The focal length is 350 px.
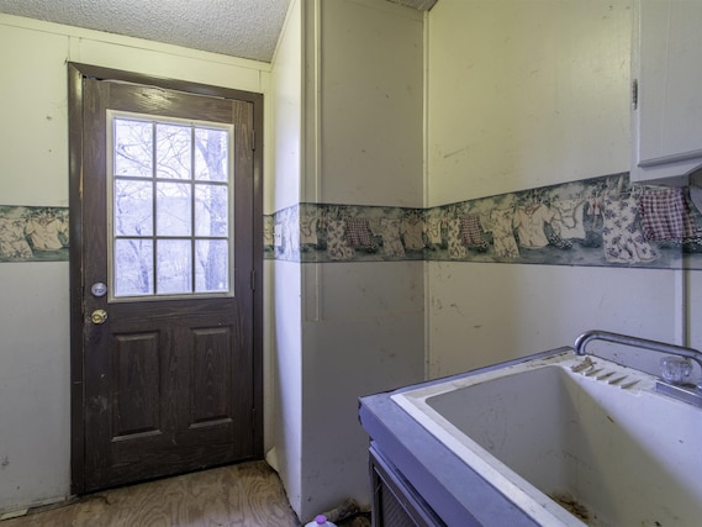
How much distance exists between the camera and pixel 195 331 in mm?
1910

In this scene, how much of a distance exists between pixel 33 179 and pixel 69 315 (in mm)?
678

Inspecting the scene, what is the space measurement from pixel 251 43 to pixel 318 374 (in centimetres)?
177

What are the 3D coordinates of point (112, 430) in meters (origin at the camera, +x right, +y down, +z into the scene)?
(-1.22, 0.85, 1.77)

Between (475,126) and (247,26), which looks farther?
(247,26)

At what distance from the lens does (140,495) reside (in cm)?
173

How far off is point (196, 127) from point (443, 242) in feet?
4.81

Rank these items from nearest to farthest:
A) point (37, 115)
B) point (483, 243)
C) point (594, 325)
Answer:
1. point (594, 325)
2. point (483, 243)
3. point (37, 115)

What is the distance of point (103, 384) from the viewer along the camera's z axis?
1750 millimetres

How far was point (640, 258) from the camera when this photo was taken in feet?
3.04

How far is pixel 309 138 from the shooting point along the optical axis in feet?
5.03

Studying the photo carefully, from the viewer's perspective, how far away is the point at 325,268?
1573mm

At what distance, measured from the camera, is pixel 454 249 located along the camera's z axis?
156 cm

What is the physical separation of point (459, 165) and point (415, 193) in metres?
0.27

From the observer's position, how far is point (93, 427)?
1.73 m

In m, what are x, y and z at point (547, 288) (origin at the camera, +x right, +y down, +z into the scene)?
(0.65, 0.08, 1.17)

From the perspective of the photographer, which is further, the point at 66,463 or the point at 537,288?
the point at 66,463

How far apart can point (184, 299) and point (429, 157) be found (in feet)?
4.89

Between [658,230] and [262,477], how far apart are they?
6.63 ft

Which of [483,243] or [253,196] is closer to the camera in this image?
[483,243]

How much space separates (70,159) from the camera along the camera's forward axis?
1700 mm

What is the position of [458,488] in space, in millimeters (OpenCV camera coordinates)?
(154, 321, 500)

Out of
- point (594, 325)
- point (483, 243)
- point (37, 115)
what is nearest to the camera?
point (594, 325)
